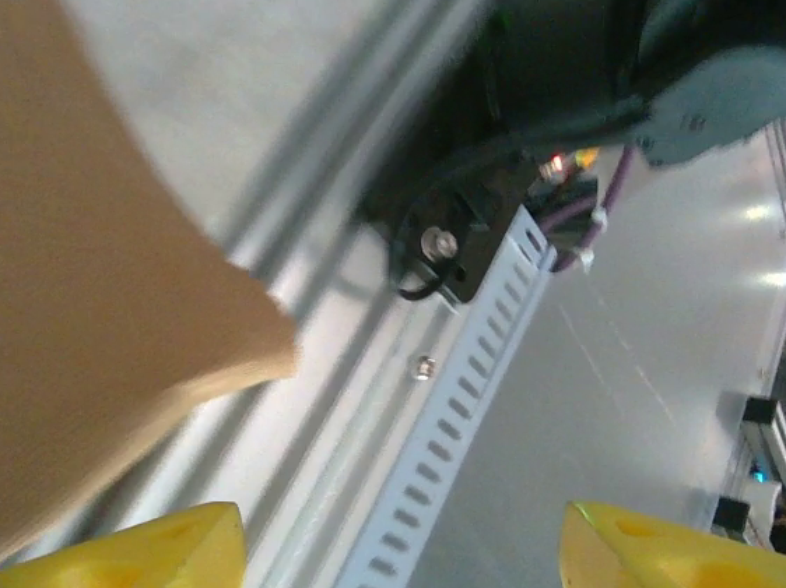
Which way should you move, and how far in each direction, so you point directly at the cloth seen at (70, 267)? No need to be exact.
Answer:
Approximately 9 cm to the left and 2 cm up.
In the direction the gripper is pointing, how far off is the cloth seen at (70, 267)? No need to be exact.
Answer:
Approximately 7 cm.
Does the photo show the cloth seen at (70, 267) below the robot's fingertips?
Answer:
No.
